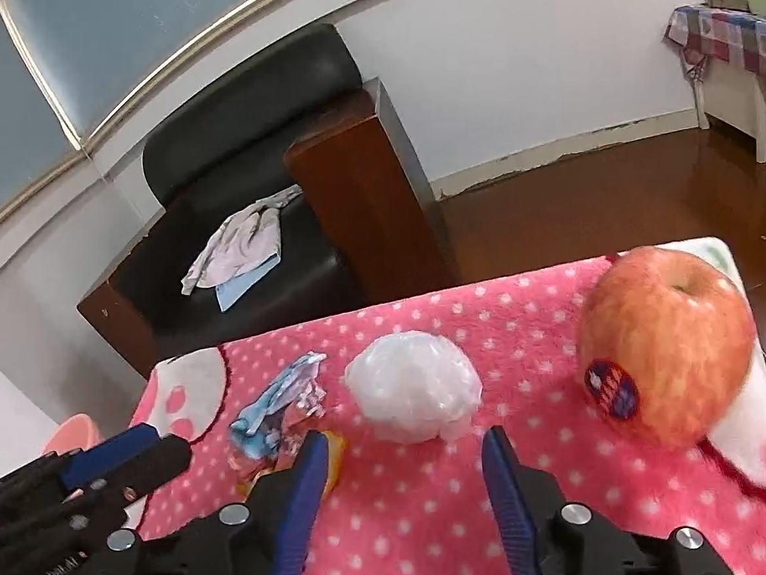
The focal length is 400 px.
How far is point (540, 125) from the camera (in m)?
1.256
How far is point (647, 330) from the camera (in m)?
0.119
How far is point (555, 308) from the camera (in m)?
0.216
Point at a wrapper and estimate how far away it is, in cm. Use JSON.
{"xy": [276, 408], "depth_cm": 21.0}
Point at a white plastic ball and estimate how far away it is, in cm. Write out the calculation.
Location: (412, 388)
Edge pixels: (385, 335), (445, 440)
Size in the image = sqrt((445 - 385)^2 + (440 - 335)^2) = 121 px
Actual size ≈ 5.8 cm
Depth = focal length * actual size / size in the image = 400 * 5.8 / 121 = 19.2 cm
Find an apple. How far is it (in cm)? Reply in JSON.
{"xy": [666, 356], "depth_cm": 11.4}
